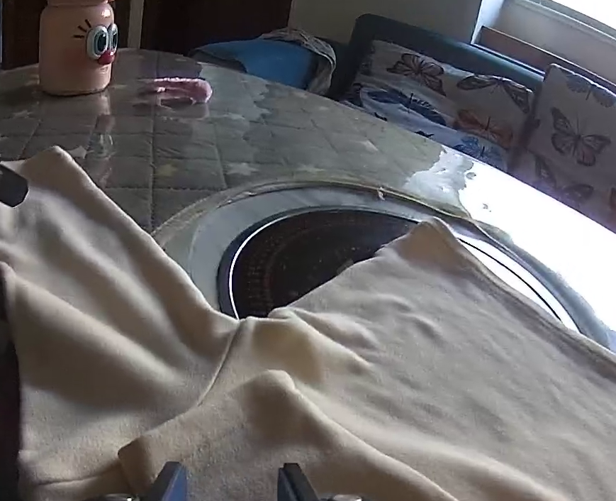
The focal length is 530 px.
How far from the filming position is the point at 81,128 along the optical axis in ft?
1.43

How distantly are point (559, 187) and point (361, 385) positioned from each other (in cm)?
159.9

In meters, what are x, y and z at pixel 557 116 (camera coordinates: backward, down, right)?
(-1.599, -0.477, 0.845)

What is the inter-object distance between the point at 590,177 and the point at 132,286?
1.67 m

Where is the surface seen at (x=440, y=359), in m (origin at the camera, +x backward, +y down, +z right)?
(-0.266, 0.055, 0.070)

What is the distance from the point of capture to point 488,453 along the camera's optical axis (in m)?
0.21

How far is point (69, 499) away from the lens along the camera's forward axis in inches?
5.44

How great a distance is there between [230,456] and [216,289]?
126 mm

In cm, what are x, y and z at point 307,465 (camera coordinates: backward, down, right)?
(-17.4, 7.5, 0.1)

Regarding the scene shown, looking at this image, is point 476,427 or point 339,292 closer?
point 476,427

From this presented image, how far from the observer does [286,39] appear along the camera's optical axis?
176.0 cm

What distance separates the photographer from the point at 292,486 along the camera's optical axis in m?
0.11

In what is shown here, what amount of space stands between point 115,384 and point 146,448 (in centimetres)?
4.1

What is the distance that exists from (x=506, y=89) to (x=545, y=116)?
0.16 m

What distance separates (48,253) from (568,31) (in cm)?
256.6

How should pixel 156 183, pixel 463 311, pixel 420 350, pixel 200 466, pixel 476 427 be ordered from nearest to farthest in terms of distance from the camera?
pixel 200 466, pixel 476 427, pixel 420 350, pixel 463 311, pixel 156 183

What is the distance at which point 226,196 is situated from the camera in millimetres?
370

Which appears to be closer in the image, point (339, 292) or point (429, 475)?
point (429, 475)

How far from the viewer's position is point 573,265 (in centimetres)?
42.2

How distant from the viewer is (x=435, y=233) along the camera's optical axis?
1.186 feet

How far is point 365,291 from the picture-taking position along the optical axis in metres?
0.30

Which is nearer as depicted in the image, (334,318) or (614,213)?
(334,318)

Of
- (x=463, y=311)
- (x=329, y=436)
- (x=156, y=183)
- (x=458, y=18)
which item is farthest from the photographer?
(x=458, y=18)
